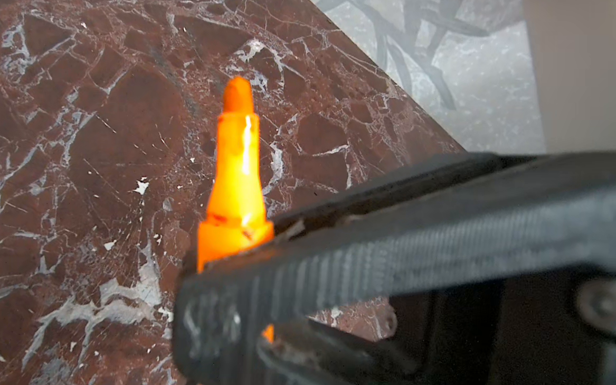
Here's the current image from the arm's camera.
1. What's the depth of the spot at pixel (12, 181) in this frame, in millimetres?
199
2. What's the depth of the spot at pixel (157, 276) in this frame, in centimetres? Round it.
22
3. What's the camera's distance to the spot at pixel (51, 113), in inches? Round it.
9
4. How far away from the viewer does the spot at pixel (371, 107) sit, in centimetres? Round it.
48
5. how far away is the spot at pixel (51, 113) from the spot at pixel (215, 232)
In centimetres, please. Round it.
25
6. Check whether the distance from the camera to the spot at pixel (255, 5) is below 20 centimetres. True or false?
false
